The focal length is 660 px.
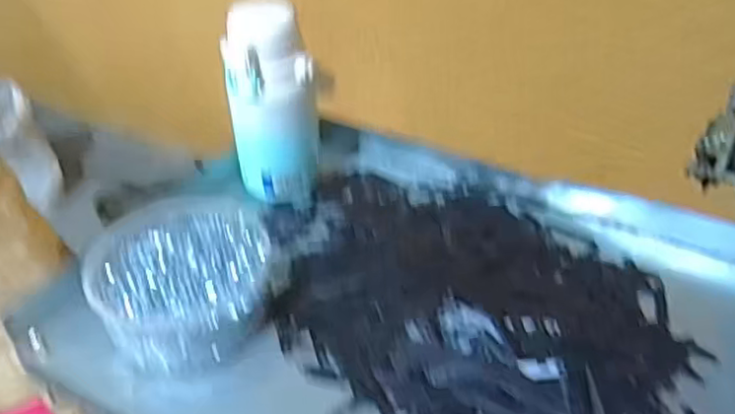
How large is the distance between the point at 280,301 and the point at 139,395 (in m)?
0.143

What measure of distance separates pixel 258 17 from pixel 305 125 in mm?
125

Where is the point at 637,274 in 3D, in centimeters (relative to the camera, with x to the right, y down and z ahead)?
(24.9, 6.2, 60.2)

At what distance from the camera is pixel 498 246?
618 millimetres

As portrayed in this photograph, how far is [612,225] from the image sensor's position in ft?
2.143

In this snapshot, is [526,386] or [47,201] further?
[47,201]

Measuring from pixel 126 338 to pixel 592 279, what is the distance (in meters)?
0.402

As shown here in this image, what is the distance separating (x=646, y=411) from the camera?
1.595 feet

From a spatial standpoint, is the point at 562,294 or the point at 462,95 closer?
the point at 562,294

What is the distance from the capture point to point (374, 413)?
497 millimetres

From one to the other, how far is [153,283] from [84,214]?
1758 mm

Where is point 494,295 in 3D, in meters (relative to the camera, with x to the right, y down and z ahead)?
(0.106, 0.074, 0.551)

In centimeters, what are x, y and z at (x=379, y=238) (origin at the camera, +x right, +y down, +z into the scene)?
(1.2, 3.0, 64.9)

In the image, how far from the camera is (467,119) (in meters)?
1.559

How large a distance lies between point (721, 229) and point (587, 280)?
13.8cm

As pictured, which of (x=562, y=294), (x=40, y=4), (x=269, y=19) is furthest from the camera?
(x=40, y=4)

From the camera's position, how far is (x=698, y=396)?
49.0cm

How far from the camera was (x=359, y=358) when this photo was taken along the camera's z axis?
1.744 ft

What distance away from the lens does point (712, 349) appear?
0.529 m

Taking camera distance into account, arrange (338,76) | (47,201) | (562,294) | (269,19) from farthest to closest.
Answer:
1. (47,201)
2. (338,76)
3. (269,19)
4. (562,294)

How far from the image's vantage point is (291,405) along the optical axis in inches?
20.11

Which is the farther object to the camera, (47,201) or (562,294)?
(47,201)

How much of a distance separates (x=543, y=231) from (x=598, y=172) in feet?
2.823
